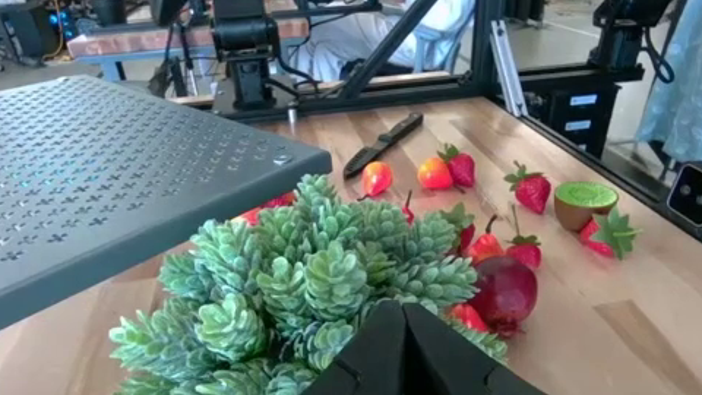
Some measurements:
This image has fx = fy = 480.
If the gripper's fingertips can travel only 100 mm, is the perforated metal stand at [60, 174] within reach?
no

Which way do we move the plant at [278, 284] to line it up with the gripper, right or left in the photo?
right

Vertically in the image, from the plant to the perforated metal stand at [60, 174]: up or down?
up

